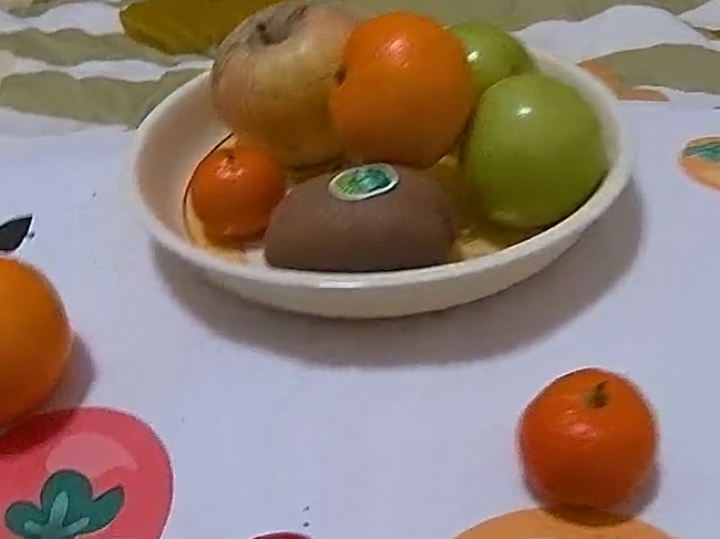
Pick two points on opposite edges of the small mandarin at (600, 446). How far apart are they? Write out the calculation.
True size: about 3.9 cm
Endpoints: (516, 446), (658, 446)
Apparent size = 658 - 516 = 142 px
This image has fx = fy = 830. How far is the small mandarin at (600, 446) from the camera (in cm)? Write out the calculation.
Depth = focal length * true size / apparent size = 830 * 3.9 / 142 = 22.8 cm
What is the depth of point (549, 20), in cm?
79.6
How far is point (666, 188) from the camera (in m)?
0.331
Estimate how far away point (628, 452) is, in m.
0.210
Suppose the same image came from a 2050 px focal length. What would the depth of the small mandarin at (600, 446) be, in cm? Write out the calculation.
Depth = focal length * true size / apparent size = 2050 * 3.9 / 142 = 56.3 cm
